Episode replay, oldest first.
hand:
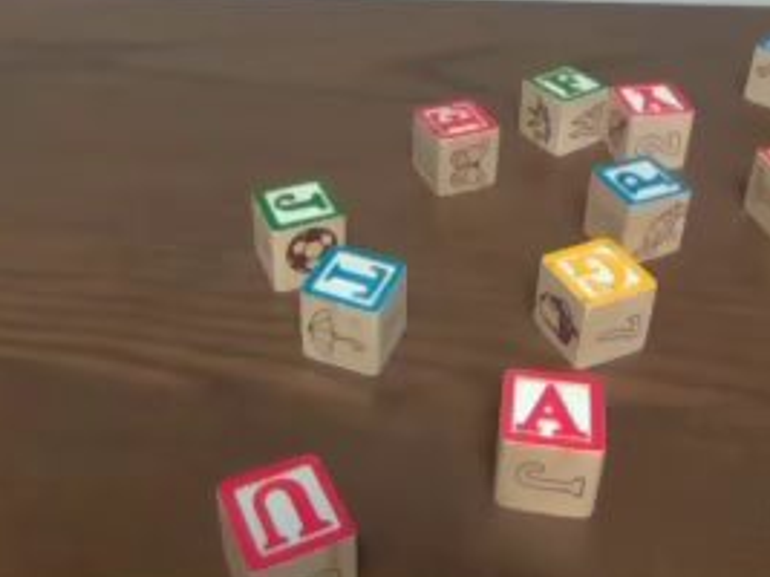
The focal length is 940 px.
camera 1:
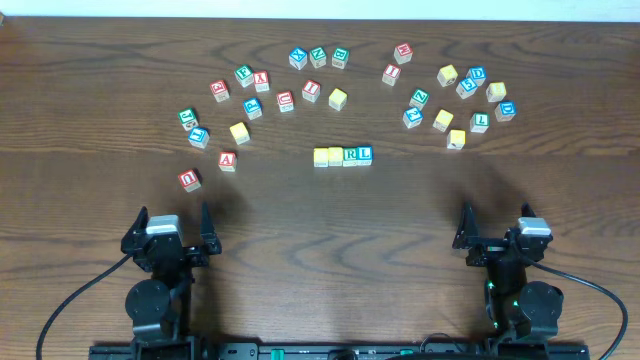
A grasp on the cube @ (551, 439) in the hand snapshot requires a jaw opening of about 3.0 cm.
